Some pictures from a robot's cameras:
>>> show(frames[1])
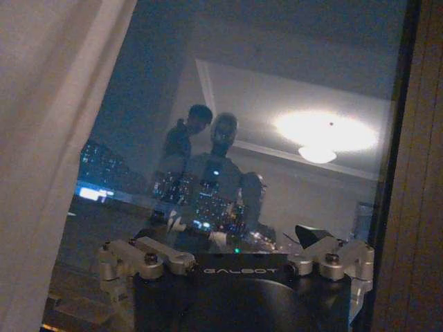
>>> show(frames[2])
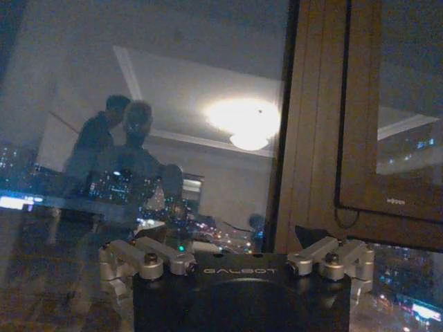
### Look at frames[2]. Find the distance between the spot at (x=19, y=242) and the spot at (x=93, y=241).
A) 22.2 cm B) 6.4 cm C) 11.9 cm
C) 11.9 cm

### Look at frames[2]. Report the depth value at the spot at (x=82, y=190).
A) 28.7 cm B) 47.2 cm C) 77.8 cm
B) 47.2 cm

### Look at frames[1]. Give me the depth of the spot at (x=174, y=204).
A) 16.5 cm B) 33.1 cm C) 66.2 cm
C) 66.2 cm

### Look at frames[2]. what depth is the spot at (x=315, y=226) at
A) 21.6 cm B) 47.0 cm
B) 47.0 cm

